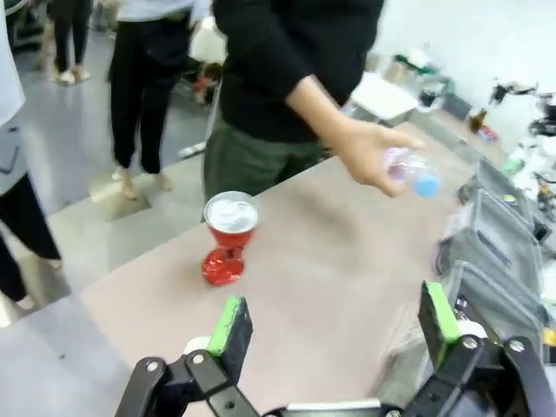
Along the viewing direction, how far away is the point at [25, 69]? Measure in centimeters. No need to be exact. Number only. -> 227
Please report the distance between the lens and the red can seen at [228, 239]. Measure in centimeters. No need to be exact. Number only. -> 29
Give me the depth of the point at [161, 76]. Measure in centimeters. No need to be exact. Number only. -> 116
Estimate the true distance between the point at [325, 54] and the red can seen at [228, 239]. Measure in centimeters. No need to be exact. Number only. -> 42
